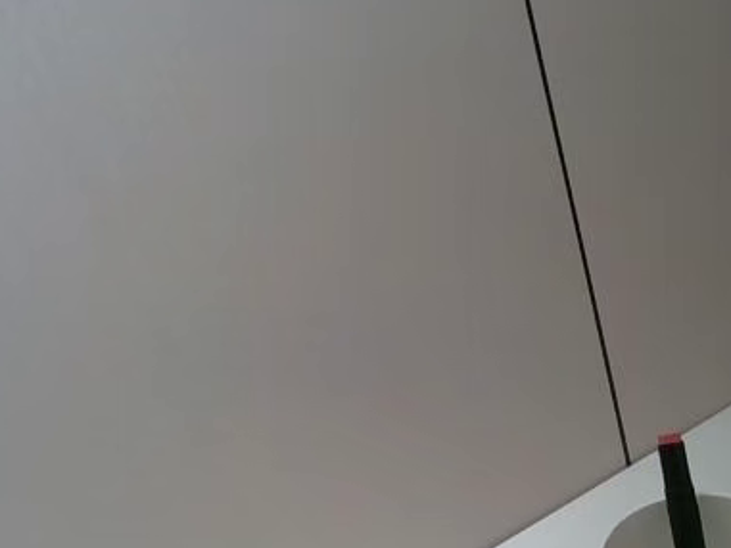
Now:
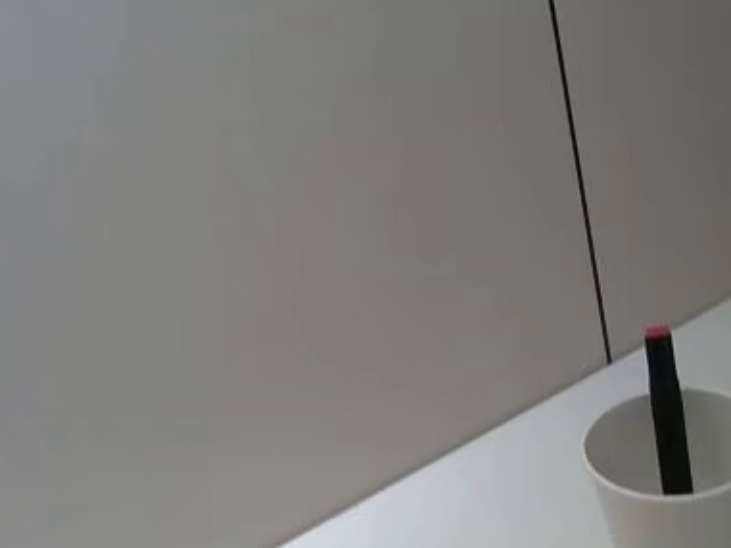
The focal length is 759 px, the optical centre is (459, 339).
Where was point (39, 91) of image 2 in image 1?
[74, 226]
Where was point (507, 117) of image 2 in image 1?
[515, 232]
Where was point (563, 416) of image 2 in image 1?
[581, 525]
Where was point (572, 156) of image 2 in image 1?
[579, 266]
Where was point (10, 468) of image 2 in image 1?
out of view
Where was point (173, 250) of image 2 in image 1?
[196, 369]
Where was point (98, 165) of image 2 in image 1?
[127, 292]
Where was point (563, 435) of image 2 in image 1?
[581, 546]
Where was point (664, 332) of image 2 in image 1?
[676, 439]
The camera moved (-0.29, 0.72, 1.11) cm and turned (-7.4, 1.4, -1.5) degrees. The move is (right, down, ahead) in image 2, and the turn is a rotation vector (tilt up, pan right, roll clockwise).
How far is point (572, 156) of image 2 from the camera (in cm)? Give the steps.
Match in image 1: (579, 266)
Lens distortion: small
Without the rotation = (579, 266) rotated by (7.4, -1.4, 1.5) degrees = (566, 169)
Disparity in y = 169 - 156 = 13 px
Pixels from centre = 169 - 339 = -170 px
Depth = (focal length × move down - pixels from centre × move ahead) / disparity = (759 × 0.72 - (-170) × 1.11) / 13 = (546.48 - (-188.7)) / 13 = 735.18 / 13 = 56.6 cm
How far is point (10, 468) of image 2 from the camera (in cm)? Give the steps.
Match in image 1: out of view, so can't triangulate
Estimated depth ≈ 43.1 cm
